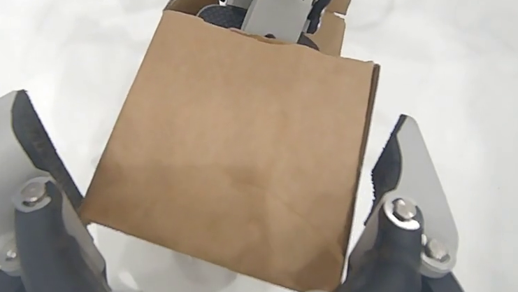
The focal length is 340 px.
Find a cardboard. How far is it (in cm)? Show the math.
Location: (231, 161)
Edge pixels: (134, 81), (364, 152)
Size in the image = sqrt((364 - 134)^2 + (152 - 81)^2) = 241 px
Real size: about 8.2 cm
Distance = focal length * real size / size in the image = 340 * 8.2 / 241 = 11.6 cm
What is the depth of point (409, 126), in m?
0.110
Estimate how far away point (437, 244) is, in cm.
7.9
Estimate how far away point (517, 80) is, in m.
0.256
